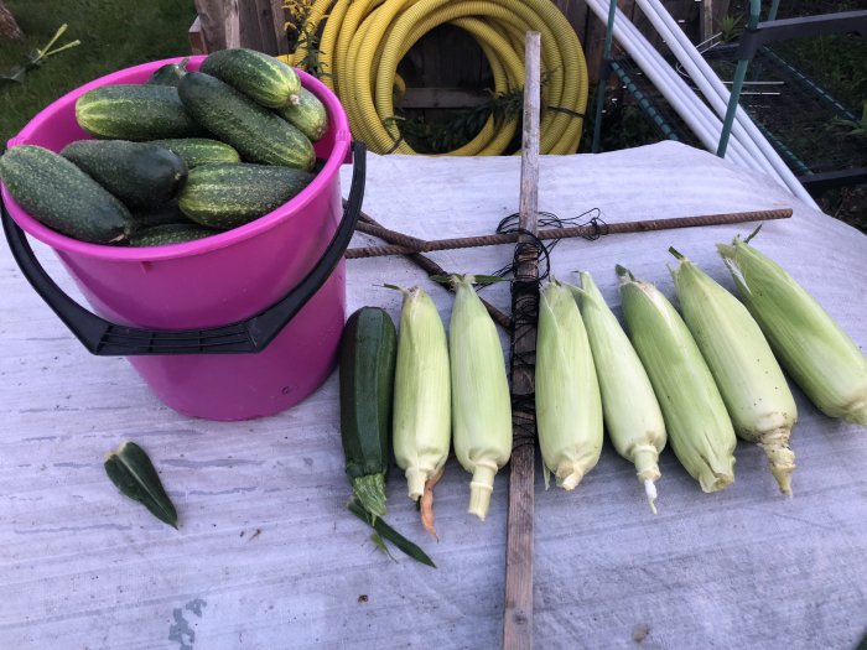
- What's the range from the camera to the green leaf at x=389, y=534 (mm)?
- 741 mm
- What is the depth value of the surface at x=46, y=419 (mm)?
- 838 mm
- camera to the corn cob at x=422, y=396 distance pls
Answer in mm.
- 780 mm
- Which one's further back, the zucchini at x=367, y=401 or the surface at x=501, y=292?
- the surface at x=501, y=292
